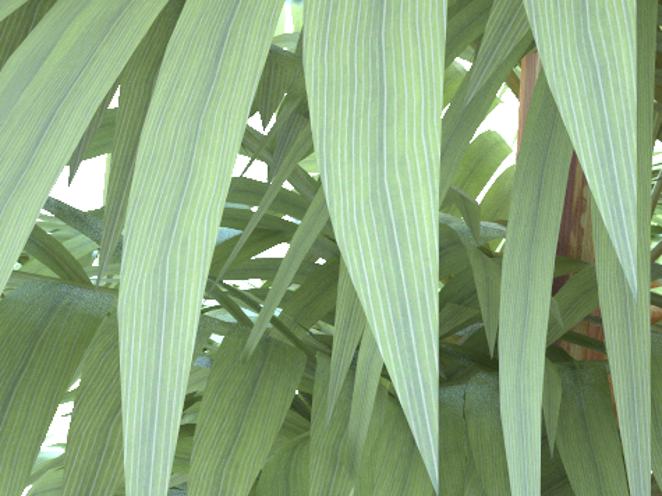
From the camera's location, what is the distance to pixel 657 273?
1.13ft

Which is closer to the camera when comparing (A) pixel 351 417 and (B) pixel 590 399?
(A) pixel 351 417

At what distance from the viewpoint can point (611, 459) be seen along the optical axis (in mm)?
271

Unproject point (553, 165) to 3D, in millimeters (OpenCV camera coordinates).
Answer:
(37, -14, 203)

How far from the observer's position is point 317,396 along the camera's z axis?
23 cm

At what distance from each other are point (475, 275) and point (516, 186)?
0.05m

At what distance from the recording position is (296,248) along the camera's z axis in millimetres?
231

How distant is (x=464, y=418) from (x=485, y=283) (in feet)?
0.16

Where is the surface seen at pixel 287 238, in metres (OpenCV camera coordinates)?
(-0.01, 0.00, 0.35)

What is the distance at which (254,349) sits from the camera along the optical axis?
0.23 metres

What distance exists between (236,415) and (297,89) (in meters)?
0.08

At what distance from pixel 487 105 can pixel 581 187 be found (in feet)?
0.54

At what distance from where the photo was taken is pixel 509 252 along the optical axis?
0.20 metres

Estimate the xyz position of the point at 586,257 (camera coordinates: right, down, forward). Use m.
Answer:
(0.08, 0.00, 0.38)

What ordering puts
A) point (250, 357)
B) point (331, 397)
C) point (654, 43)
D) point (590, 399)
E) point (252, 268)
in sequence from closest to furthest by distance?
point (654, 43) < point (331, 397) < point (250, 357) < point (590, 399) < point (252, 268)

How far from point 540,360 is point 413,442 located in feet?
0.24

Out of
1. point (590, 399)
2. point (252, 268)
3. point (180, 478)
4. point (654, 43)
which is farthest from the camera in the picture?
point (180, 478)

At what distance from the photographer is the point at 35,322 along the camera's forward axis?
216 millimetres

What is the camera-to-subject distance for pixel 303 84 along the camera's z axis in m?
0.26

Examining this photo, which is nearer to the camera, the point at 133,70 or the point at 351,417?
the point at 133,70

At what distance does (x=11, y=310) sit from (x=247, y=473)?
0.05 metres

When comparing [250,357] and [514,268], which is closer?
[514,268]

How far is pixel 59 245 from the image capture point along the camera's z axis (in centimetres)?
26
